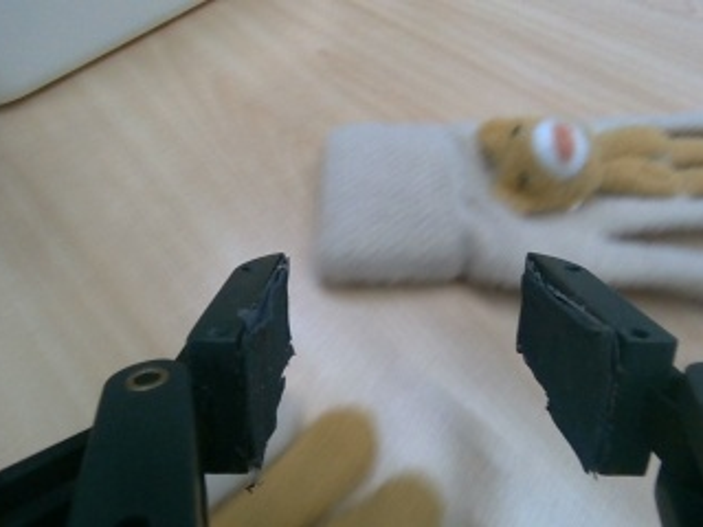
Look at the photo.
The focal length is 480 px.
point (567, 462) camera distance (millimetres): 139
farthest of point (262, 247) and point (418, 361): point (262, 247)
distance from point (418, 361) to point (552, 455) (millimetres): 49
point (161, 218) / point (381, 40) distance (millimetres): 153
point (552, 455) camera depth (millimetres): 140
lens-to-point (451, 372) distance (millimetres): 156
